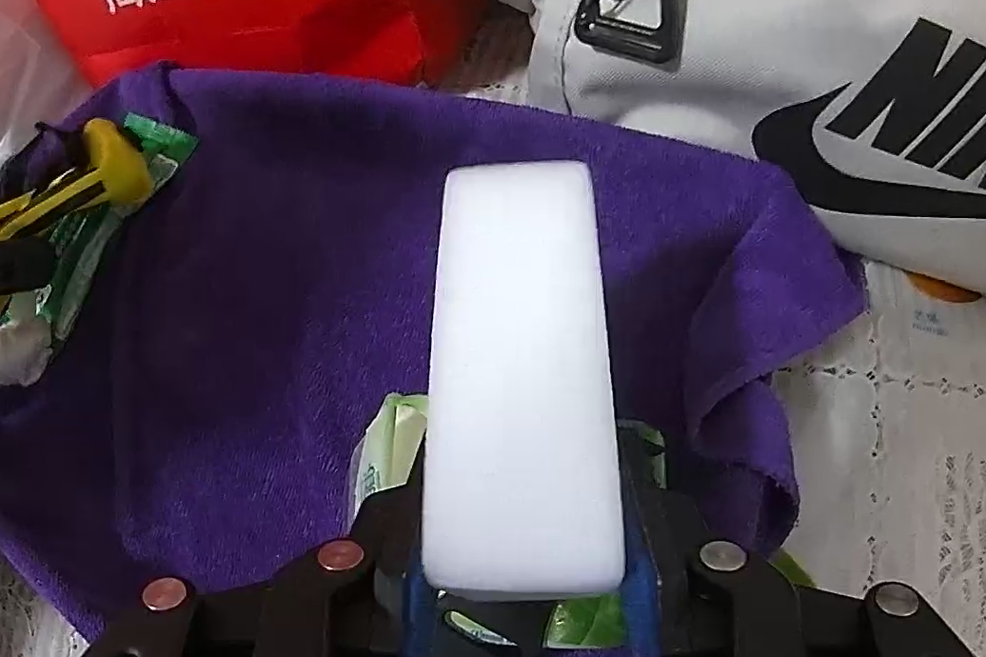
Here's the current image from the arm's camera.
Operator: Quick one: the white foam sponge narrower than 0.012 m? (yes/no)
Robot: No
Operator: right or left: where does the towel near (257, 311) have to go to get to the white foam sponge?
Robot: Right
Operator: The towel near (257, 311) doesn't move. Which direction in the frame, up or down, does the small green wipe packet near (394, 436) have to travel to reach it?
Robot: Up
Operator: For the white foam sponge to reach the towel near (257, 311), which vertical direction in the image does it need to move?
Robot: Up
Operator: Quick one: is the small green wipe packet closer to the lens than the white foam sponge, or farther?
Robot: Farther
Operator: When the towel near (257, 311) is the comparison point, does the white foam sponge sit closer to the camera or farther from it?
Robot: Closer
